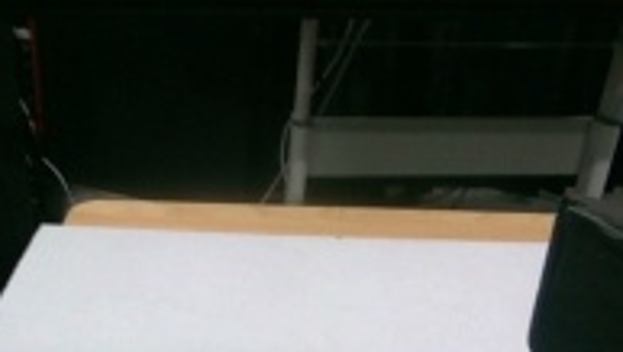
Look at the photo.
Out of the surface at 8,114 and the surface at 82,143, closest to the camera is the surface at 8,114.
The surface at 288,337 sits 0.36 m from the camera.
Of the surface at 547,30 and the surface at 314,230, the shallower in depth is the surface at 314,230.
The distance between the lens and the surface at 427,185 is 2.43 m.
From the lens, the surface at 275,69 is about 2.03 m away.
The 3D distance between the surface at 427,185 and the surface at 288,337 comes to 2.10 m.
